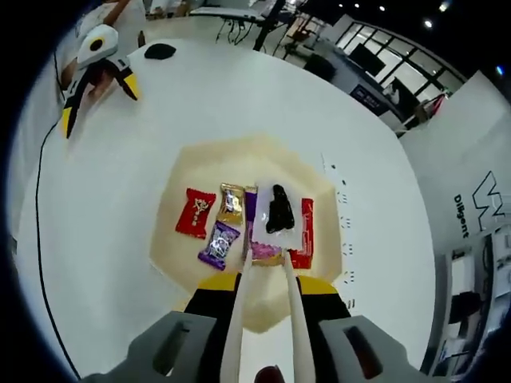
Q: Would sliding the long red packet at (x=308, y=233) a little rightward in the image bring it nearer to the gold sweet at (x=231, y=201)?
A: No
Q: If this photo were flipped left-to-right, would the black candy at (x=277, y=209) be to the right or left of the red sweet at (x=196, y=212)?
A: Left
